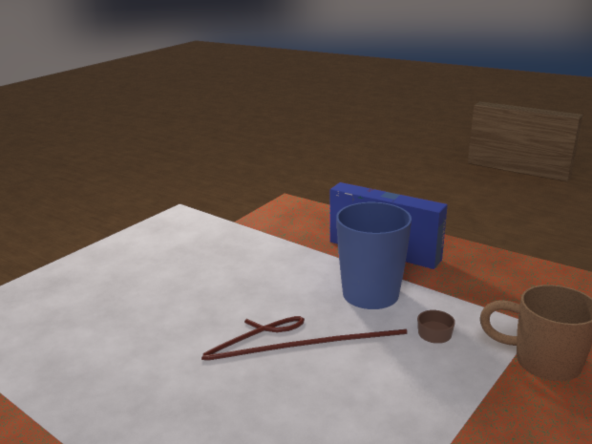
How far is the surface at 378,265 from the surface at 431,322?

3.5 in

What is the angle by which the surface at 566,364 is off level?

85 deg

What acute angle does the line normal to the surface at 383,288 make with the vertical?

84 deg

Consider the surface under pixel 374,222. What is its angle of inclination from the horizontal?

86 deg

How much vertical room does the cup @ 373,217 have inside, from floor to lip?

4.1 in

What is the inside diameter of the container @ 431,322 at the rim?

1.5 in

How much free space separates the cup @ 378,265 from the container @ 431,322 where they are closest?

1.9 in

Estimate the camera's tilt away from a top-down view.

64 deg

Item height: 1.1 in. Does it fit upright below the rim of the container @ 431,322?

No

